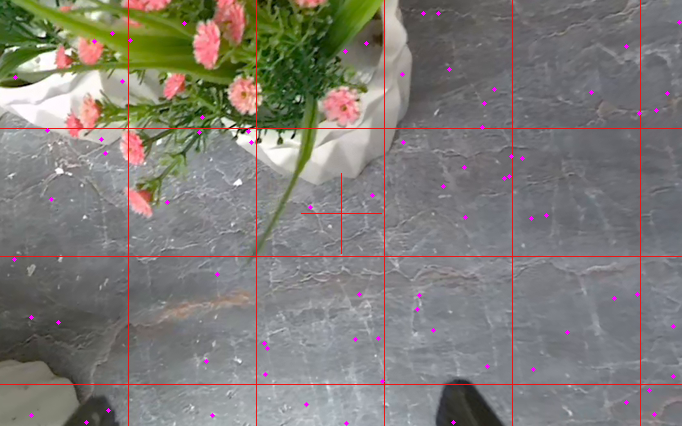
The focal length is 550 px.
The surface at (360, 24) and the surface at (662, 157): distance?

Just about 18.4 cm.

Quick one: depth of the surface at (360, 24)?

Maybe 16.1 cm.

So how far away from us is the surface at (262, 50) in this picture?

I'd estimate 14.7 cm.

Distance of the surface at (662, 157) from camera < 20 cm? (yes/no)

No.

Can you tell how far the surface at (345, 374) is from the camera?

That's 28.3 cm.

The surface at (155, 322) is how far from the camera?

The depth is 29.4 cm.

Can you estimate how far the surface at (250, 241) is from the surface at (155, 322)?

Roughly 6.6 cm.

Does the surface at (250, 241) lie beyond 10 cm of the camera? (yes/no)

Yes.

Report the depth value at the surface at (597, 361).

It's roughly 27.4 cm from the lens.

